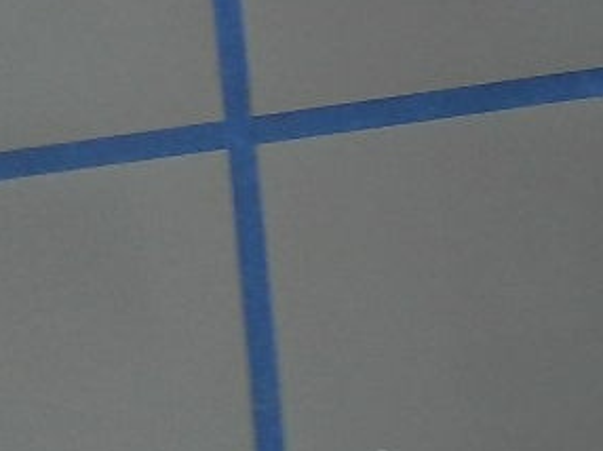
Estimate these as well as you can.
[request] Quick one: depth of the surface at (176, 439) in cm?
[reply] 34.0 cm
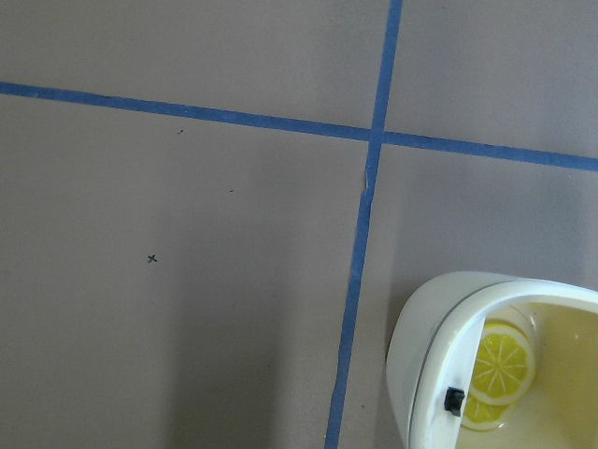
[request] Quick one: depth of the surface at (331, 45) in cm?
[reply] 35.2 cm
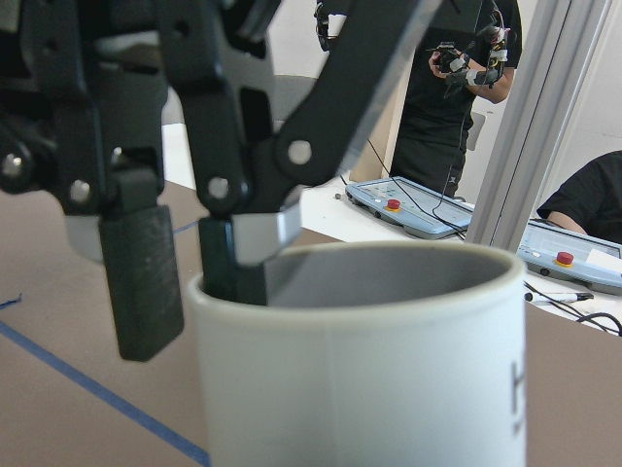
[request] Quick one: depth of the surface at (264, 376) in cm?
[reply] 9.8 cm
